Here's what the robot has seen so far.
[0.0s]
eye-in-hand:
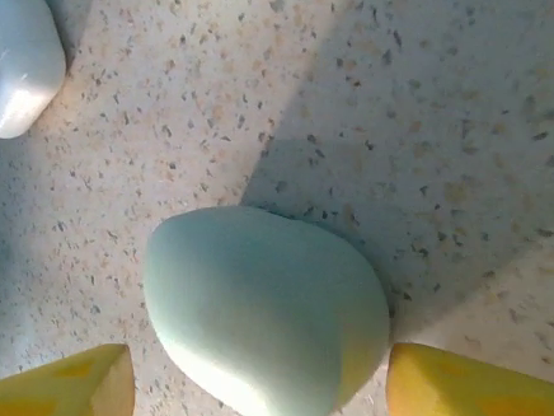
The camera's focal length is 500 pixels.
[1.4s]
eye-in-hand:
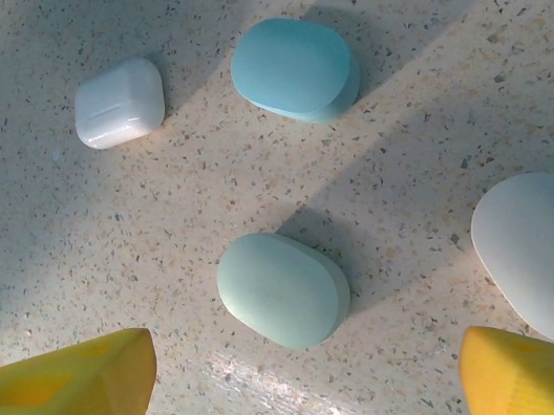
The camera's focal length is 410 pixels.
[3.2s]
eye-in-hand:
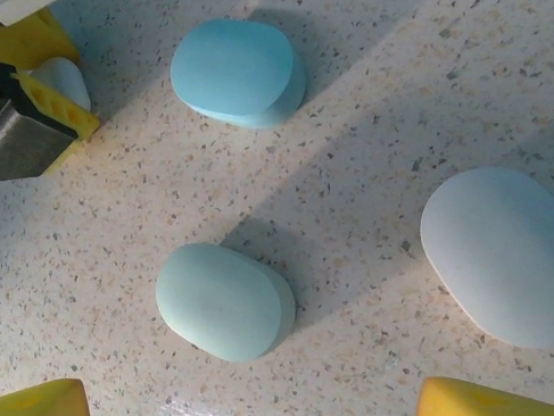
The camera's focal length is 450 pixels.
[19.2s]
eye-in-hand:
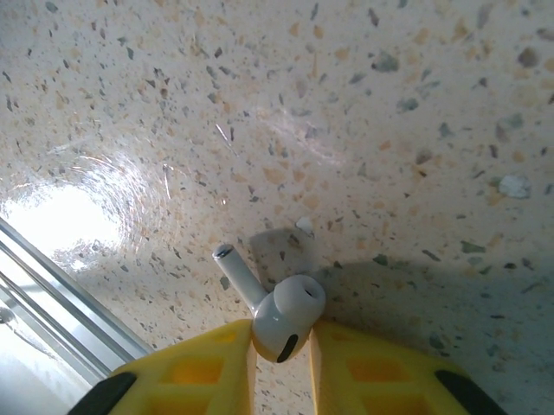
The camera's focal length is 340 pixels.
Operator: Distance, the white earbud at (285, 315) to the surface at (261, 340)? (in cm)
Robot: 1 centimetre.
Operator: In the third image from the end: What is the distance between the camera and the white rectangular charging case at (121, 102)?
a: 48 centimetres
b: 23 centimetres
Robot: b
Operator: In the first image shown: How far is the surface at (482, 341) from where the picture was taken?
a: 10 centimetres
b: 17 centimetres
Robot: a
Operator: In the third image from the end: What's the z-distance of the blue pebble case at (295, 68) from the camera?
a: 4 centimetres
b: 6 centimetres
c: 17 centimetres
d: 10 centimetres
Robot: c
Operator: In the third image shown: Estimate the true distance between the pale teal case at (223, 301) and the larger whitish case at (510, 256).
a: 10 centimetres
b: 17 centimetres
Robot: a
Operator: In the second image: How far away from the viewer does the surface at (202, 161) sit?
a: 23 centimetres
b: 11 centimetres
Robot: a
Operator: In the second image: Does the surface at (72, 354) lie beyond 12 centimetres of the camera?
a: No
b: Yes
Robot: a
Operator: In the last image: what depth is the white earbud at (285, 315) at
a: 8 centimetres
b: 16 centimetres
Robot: a
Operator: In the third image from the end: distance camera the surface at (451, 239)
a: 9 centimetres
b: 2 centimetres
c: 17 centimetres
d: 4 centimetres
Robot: c
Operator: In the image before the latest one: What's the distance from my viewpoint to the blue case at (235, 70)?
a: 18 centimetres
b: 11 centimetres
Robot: a
